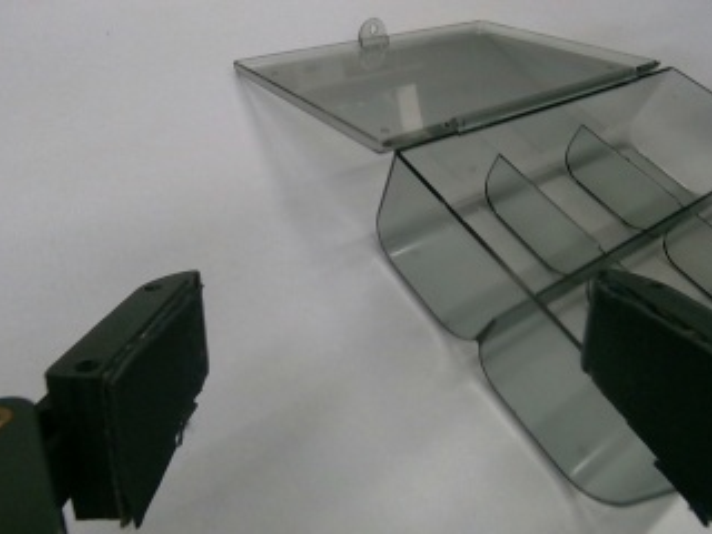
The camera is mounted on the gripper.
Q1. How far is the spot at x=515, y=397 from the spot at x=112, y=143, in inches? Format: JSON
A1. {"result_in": 7.1}

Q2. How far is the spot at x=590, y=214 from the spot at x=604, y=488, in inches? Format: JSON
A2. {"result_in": 5.2}

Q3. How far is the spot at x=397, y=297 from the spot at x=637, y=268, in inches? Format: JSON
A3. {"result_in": 4.4}

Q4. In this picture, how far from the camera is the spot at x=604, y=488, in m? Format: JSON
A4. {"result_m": 0.137}

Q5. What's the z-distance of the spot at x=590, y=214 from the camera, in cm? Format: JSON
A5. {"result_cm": 22.7}

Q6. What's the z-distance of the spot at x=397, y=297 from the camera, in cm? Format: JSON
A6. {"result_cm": 17.7}

